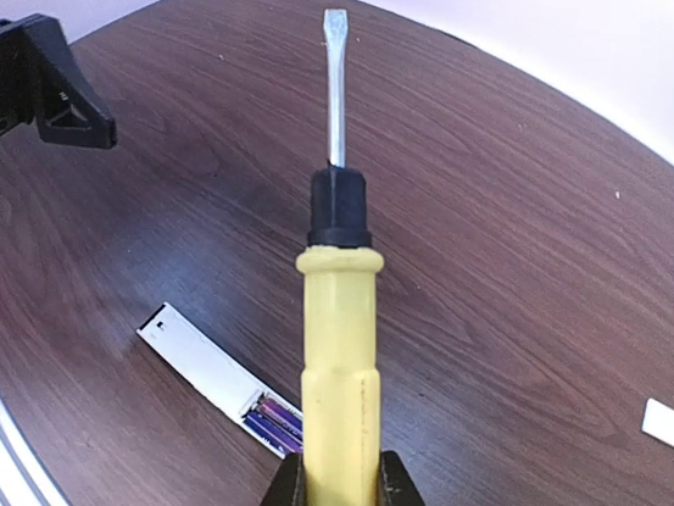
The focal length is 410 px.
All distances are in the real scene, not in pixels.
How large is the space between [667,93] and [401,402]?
21.61 inches

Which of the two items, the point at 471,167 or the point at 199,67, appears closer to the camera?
the point at 471,167

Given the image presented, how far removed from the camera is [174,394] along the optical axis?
0.25 meters

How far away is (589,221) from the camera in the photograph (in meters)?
0.36

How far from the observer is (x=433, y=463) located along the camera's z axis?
0.23m

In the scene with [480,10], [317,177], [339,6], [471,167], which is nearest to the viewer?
[317,177]

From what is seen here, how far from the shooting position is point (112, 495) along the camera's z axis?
204mm

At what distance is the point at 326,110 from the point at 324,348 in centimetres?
37.7

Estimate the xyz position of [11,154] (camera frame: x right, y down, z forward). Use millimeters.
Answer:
(-377, -114, 367)

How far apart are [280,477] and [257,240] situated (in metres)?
0.25

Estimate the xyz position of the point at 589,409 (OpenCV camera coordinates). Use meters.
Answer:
(0.190, 0.117, 0.256)

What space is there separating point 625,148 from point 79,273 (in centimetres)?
63.5

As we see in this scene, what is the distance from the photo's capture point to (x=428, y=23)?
1.966ft

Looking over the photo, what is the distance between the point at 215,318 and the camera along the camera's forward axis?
0.923 feet

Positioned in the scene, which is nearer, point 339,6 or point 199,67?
point 199,67

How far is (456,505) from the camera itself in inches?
8.61

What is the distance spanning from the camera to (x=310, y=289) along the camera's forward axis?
8.8cm

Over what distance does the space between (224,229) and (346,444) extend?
0.27m

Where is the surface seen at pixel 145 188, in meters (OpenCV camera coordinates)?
(-0.173, -0.058, 0.345)

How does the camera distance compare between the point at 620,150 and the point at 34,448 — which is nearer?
the point at 34,448

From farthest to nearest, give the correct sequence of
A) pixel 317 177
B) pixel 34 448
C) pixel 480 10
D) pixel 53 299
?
pixel 480 10, pixel 53 299, pixel 34 448, pixel 317 177

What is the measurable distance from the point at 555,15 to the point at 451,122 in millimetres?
270

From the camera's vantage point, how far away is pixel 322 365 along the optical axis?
0.08 metres
